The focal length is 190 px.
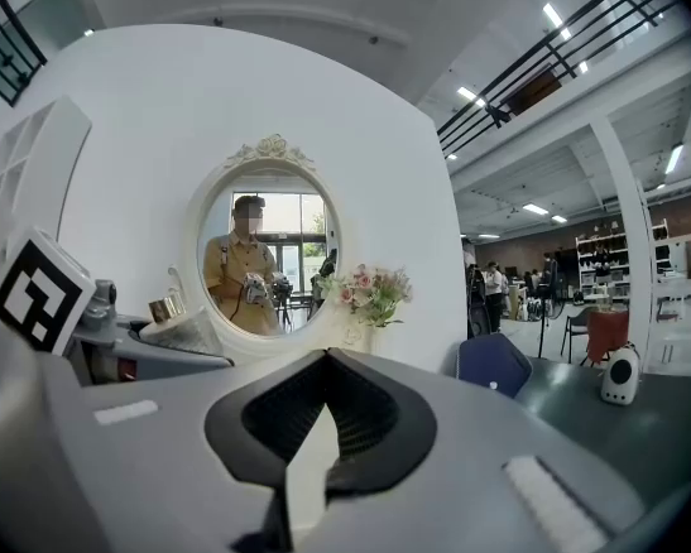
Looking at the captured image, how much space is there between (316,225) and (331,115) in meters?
0.488

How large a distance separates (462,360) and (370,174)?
2.738 feet

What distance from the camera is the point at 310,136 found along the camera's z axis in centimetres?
58.0

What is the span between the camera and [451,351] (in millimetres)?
824

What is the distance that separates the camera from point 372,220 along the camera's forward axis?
2.153ft

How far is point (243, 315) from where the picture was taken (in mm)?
528

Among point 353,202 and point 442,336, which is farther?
point 442,336

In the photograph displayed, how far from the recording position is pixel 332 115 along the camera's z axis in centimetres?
62.1

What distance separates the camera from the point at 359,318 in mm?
615

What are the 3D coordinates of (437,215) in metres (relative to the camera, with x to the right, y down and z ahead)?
(0.426, -0.271, 0.808)

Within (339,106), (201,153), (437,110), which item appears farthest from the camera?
(437,110)

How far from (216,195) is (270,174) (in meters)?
0.191

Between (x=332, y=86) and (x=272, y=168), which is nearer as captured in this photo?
(x=272, y=168)

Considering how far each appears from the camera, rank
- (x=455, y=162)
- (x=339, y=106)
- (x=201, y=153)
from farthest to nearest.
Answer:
(x=455, y=162), (x=339, y=106), (x=201, y=153)

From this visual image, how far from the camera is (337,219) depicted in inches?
23.45

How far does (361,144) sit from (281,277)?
604mm

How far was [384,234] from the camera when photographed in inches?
26.64

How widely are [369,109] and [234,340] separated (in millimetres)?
1085

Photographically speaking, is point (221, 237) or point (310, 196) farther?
point (310, 196)

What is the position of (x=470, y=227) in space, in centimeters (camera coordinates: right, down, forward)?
(348.4, -126.9, 474.0)

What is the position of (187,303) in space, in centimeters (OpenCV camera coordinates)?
(-44.6, 8.8, 44.1)

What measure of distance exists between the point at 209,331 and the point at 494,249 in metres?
7.039

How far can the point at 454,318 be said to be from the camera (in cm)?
83.0
